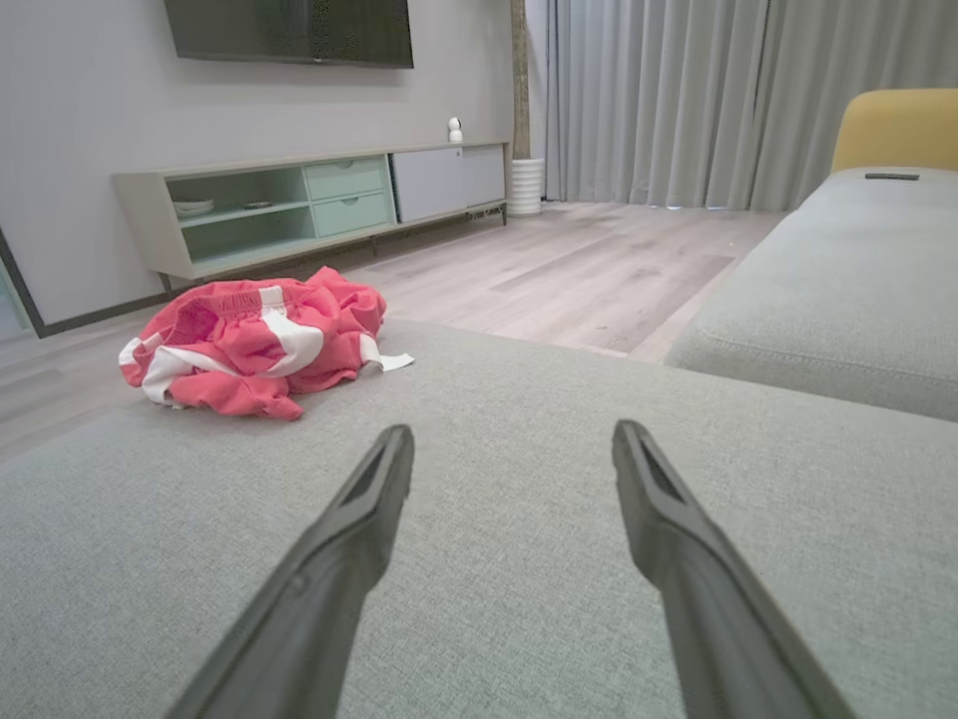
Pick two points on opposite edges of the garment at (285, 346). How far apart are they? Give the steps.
Physical size ≈ 24.8 cm
Opposite edges: (121, 368), (375, 335)
Apparent size = √((375 - 121)² + (368 - 335)²) = 256 px
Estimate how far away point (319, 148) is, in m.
2.456
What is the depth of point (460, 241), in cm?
287.5
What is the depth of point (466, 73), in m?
3.121
